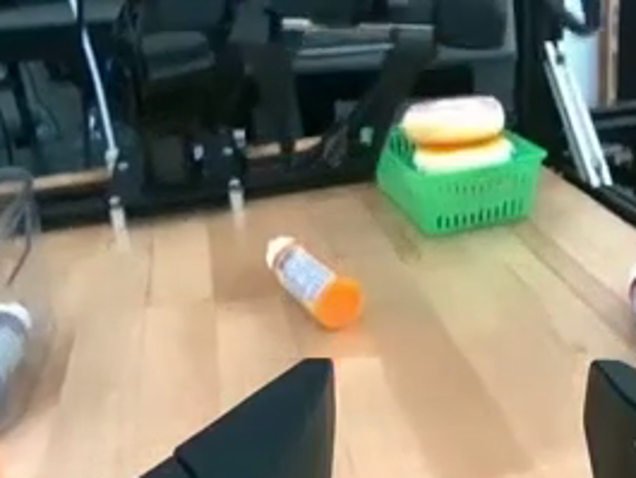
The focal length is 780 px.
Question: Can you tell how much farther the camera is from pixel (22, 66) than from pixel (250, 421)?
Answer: 104.9 cm.

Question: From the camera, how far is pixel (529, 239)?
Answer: 59.7 cm.

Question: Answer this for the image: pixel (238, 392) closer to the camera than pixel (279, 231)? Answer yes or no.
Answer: Yes.

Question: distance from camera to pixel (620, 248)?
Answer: 56.5 cm.

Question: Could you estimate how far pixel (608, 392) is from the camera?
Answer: 9.4 cm.

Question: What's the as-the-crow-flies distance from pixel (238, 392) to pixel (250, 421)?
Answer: 37.5 cm.

